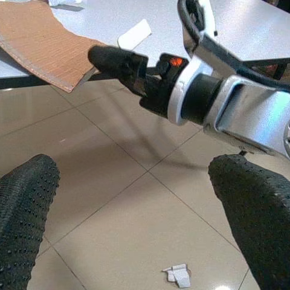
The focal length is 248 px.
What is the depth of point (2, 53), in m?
0.289
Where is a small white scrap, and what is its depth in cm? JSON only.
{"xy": [176, 275], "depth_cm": 78.0}
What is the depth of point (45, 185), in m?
0.086
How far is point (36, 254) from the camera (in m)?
0.078
